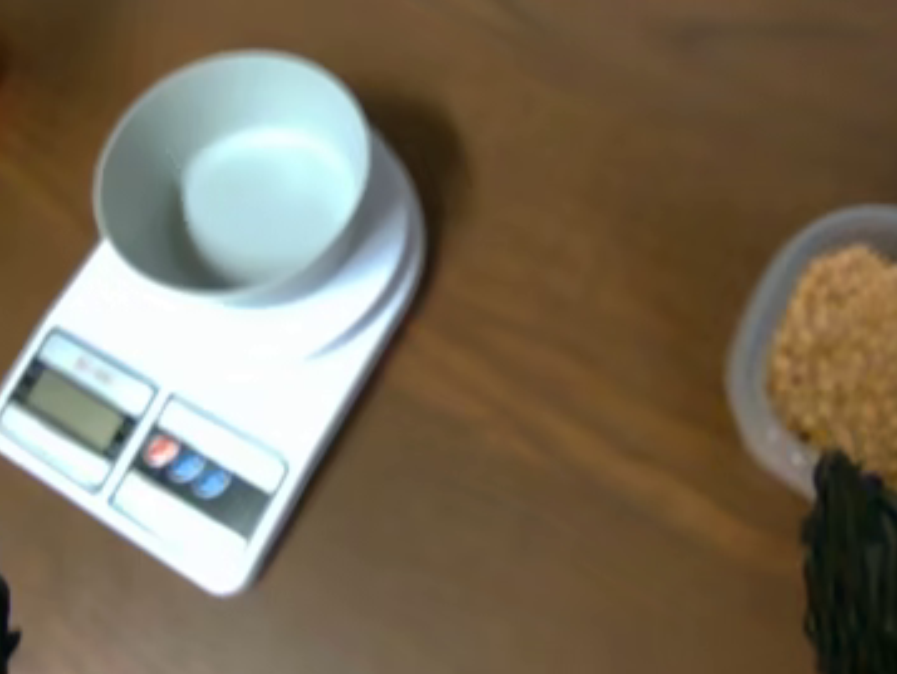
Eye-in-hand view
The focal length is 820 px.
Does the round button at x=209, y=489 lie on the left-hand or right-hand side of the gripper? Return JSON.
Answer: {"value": "left"}
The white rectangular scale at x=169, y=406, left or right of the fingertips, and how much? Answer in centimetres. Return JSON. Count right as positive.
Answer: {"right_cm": -9.6}
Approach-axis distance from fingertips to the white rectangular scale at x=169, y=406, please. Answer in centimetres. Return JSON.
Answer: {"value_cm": 24.1}
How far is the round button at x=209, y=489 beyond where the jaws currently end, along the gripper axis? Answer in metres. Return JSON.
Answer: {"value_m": 0.213}
